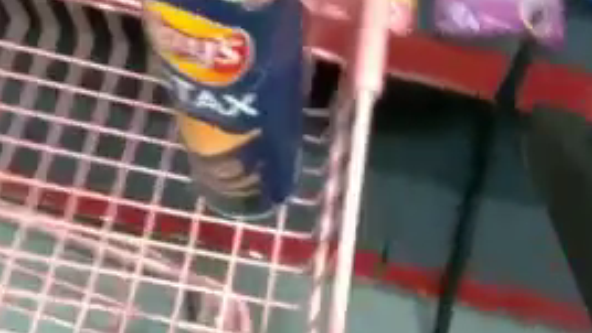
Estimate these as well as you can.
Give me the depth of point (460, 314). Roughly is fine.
1073mm.

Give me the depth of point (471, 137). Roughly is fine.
1056mm.

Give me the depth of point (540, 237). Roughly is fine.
1031mm.

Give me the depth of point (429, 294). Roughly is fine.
980mm.

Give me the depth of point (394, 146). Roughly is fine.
1031mm.

